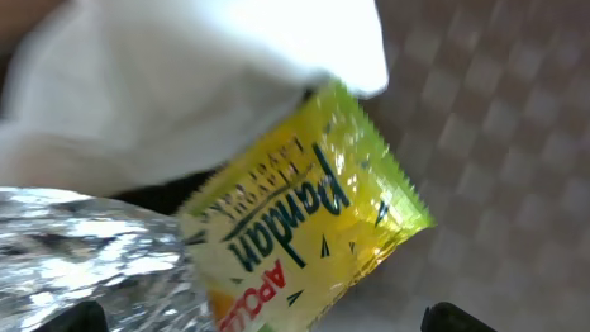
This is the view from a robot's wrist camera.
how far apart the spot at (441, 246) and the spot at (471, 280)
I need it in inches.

Close to 0.6 in.

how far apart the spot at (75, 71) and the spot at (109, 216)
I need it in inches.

Close to 1.6 in.

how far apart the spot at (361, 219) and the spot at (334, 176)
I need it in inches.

Close to 0.6 in.

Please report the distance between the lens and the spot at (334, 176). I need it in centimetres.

Close to 13.0 cm.

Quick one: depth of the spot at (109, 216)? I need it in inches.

Depth: 4.4 in.

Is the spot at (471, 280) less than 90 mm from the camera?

no

